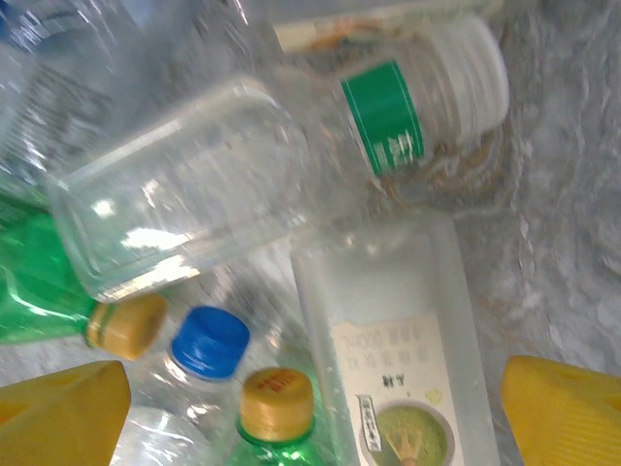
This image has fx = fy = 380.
(1) To bring the green bottle at (277,419) over to the yellow cap at (123,329), does the robot need to move it down or up in the image?
Solution: up
(2) To end up at the green-labelled bottle at (46,305), should the blue-capped bottle at (186,387) be nudged left or right?
Solution: left
(3) Horizontally in the frame, is the hand to the right or left of the green bottle at (277,419)?
Solution: right
(4) in the photo, which way should the gripper shift sideways to get in line with the yellow cap at (123,329)?
Solution: left
(5) If the gripper were moved 1.5 inches forward, would its fingertips pass beyond the yellow cap at (123,329)? Yes or no?
Solution: no
(6) Gripper should close in on the blue-capped bottle at (186,387). Down or up in the image?
Solution: down
(7) If the robot picked up the blue-capped bottle at (186,387), which way would it have to carry it in the image to reach the green-labelled bottle at (46,305), down or up?
Solution: up
